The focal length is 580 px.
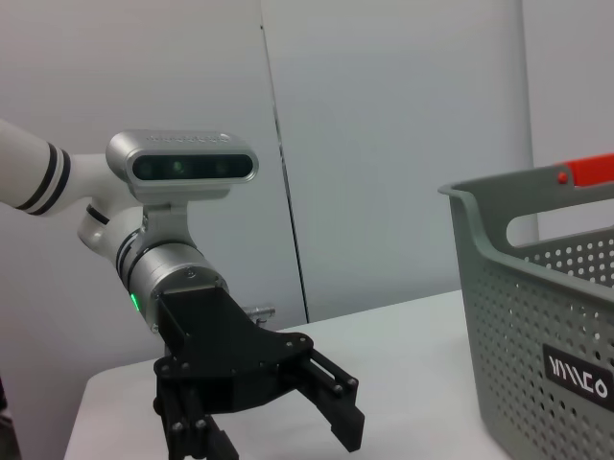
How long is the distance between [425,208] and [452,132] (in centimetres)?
11.4

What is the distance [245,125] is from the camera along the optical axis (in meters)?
0.781

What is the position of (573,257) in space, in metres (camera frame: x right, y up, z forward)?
(0.224, -0.022, 0.506)

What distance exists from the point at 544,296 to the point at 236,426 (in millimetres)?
315

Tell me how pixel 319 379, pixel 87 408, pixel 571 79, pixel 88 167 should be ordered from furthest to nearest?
pixel 571 79 > pixel 87 408 > pixel 88 167 > pixel 319 379

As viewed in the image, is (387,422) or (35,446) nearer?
(387,422)

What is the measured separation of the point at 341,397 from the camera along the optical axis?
33.9 cm

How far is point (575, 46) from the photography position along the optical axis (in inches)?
28.13

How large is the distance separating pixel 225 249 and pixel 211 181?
41.9 centimetres

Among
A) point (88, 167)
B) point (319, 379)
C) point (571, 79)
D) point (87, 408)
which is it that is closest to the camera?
point (319, 379)

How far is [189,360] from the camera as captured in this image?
33.3cm

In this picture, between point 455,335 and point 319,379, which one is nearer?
point 319,379

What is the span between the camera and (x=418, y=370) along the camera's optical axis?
0.586 metres

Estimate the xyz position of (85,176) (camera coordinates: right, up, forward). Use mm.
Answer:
(-188, 45, 484)

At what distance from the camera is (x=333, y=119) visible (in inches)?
31.56

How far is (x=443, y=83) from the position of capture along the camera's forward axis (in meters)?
0.818

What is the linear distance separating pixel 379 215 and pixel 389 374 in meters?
0.302

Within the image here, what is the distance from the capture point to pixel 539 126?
80.3cm

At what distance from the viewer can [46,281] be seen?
29.85 inches

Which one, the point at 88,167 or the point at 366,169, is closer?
the point at 88,167

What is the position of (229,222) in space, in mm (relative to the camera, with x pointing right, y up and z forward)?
(-115, 12, 800)

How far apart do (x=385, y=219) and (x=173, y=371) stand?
0.557 m

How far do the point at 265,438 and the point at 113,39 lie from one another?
0.521 meters
